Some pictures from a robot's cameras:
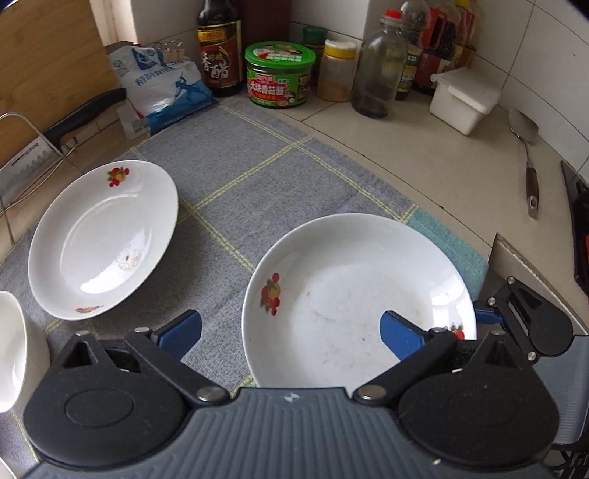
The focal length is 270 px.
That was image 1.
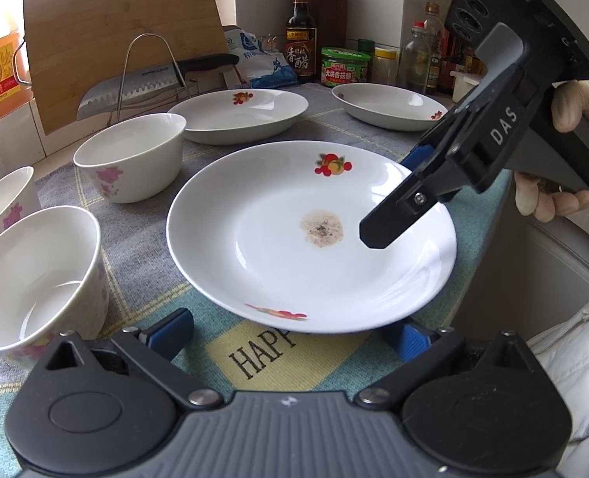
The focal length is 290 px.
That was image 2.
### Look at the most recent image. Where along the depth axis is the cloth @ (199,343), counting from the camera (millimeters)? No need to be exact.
139

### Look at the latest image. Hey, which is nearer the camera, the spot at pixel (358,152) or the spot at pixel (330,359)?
spot at pixel (330,359)

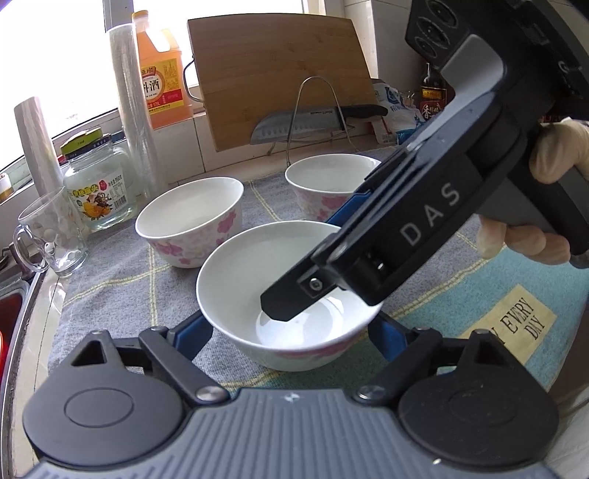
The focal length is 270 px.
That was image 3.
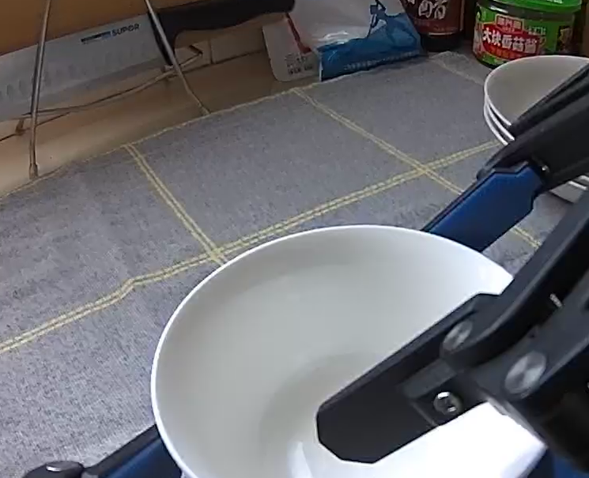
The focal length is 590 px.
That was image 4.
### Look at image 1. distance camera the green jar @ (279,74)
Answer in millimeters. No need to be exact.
317

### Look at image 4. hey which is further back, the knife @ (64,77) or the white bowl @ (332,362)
knife

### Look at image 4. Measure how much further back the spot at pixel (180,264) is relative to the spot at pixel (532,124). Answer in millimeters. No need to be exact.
136

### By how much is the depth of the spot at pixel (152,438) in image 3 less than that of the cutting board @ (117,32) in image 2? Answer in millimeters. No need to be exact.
260

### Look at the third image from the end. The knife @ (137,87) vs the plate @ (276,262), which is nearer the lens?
plate

